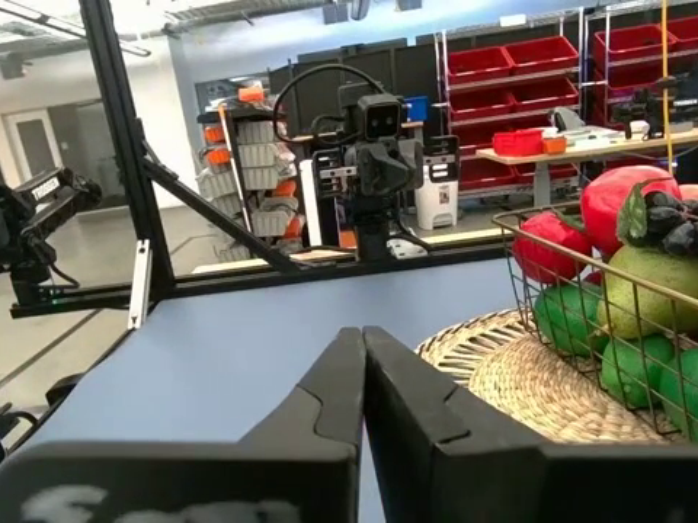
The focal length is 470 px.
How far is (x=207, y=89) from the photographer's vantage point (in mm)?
4734

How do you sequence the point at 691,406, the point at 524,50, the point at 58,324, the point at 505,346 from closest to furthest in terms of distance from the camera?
the point at 691,406 → the point at 505,346 → the point at 58,324 → the point at 524,50

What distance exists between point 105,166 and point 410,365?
5.232m

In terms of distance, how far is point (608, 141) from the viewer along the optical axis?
2.466 metres

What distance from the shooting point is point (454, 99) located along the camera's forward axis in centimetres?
396.2

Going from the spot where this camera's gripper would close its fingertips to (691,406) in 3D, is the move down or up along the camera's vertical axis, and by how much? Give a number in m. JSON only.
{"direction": "down", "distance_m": 0.070}

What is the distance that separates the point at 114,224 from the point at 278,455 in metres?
5.668

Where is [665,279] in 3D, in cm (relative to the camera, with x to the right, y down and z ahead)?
(21.5, 1.3, 33.6)

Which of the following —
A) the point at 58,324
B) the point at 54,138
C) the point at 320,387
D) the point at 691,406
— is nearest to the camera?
the point at 320,387

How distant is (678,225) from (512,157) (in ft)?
7.345

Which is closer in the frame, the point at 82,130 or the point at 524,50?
the point at 524,50

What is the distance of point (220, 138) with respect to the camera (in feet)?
8.302

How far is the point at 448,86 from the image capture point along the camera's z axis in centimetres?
390.4

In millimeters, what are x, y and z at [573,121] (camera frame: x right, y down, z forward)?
(1663, -1045, 3622)

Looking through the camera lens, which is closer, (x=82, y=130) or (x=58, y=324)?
(x=58, y=324)

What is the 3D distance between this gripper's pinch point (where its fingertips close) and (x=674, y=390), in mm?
298

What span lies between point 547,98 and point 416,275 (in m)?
3.753

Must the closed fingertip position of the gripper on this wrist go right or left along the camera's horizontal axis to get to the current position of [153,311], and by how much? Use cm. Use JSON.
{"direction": "left", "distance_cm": 30.3}

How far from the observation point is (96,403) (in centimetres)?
45.8

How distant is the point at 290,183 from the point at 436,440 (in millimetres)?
2867

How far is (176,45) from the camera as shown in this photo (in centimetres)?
464.9

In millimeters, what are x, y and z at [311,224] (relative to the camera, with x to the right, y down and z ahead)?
(-206, -200, 2540)

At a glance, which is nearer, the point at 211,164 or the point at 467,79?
the point at 211,164

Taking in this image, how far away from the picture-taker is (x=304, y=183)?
98.26 inches

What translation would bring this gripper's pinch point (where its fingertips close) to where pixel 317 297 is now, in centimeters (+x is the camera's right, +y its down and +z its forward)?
(-4.8, 3.2, 56.7)

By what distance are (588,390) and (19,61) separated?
5.499m

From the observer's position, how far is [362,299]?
0.651 m
